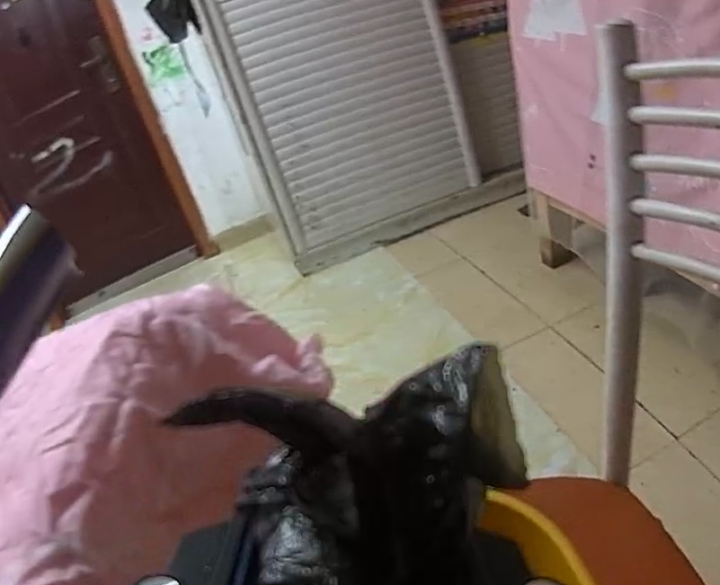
> Can you tell how far the spot at pixel (560, 114) is from the camera?
1.299 m.
> How far does the camera sit from the orange chair seat seen at (635, 522)?
0.455 m.
> Now determine: the bin seen at (564, 558) or the crumpled black plastic bag seen at (366, 504), which is farther from the camera?
The bin.
